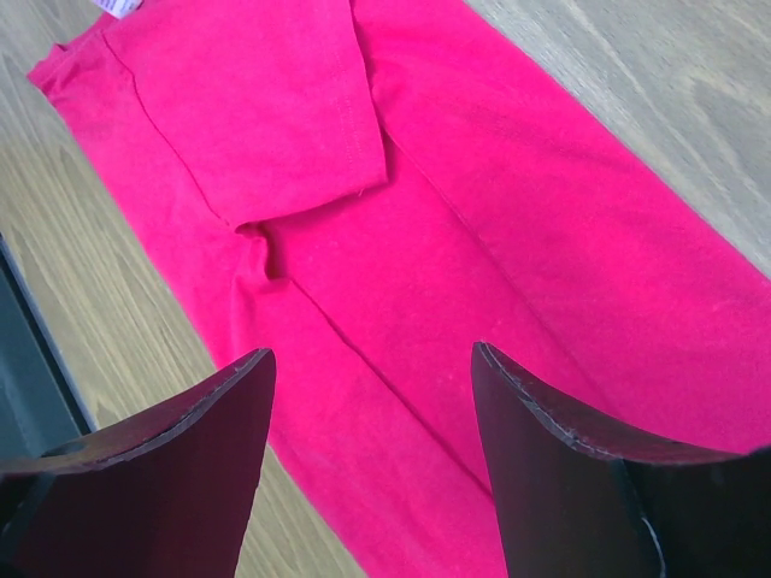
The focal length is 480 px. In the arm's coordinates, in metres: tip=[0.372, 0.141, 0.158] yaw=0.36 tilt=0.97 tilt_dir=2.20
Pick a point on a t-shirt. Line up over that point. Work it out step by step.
T-shirt: pixel (482, 217)
Spot straight below the gripper: (462, 334)
Error right in the picture ≈ 0.014 m
Error up in the picture ≈ 0.062 m
Picture right, in the arm's axes = (cos(yaw), sin(yaw)) = (cos(0.36), sin(0.36)) = (0.936, 0.352)
Picture up, in the arm's axes = (-sin(yaw), cos(yaw)) = (-0.352, 0.936)
Move = error right · picture right + error up · picture up = 0.014 · (0.936, 0.352) + 0.062 · (-0.352, 0.936) = (-0.009, 0.063) m
Goal = tip + move = (0.372, 0.141) + (-0.009, 0.063) = (0.363, 0.204) m
Distance to move = √((-0.009)² + 0.063²) = 0.064 m
Lined up already (within 0.02 m)? 0.064 ≥ 0.02, so no
